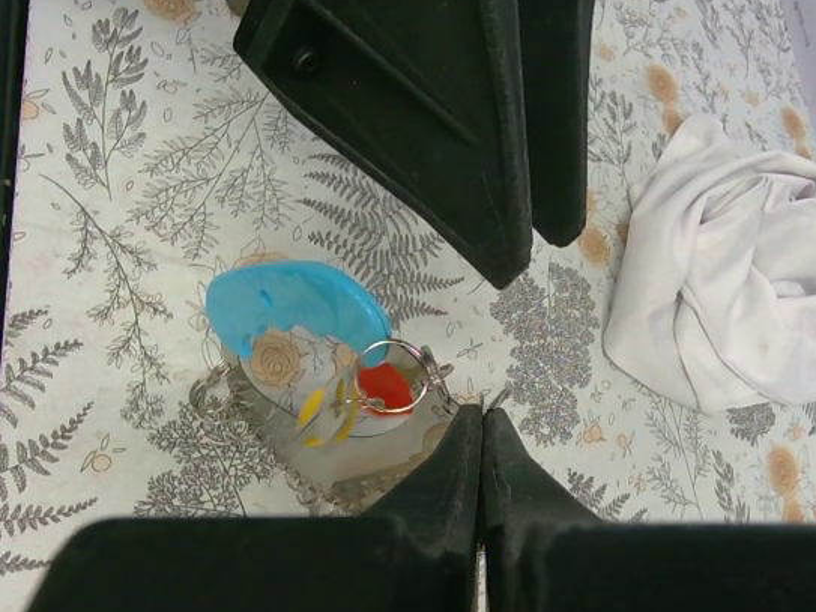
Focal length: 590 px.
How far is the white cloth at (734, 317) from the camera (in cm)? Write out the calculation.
Actual span ≈ 20.8 cm
Opposite edges: (718, 411), (764, 152)
Span in the image = sqrt((764 - 718)^2 + (411 - 152)^2) = 263 px
Distance from the camera = focal length * actual span / span in the image = 590 * 20.8 / 263 = 46.7 cm
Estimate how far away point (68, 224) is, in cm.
27.6
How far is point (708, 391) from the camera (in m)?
0.445
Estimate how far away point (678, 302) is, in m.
0.462
